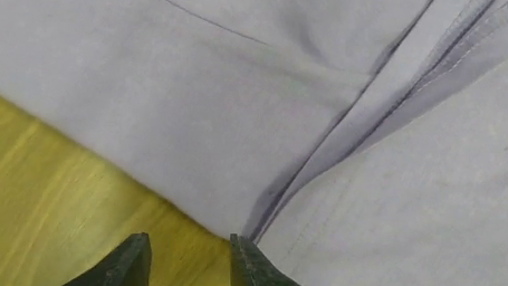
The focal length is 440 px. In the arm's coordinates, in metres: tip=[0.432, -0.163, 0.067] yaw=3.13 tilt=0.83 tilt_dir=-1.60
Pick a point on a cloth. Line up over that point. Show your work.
Cloth: pixel (318, 91)
Where the gripper would land: (191, 225)
Offset right in the image ≈ 0.055 m
Offset up in the image ≈ 0.058 m
Image right, in the arm's axes = (cos(yaw), sin(yaw)) = (cos(3.13), sin(3.13)) = (-1.000, 0.012)
Image up, in the arm's axes = (-sin(yaw), cos(yaw)) = (-0.012, -1.000)
Move = offset right × image right + offset up × image up = 0.055 × (-1.000, 0.012) + 0.058 × (-0.012, -1.000) = (-0.056, -0.057) m
Target = tip + move = (0.432, -0.163) + (-0.056, -0.057) = (0.376, -0.220) m
Length of the move = √((-0.056)² + (-0.057)²) = 0.080 m
Lined up before the move (within 0.02 m)? 0.080 ≥ 0.02, so no
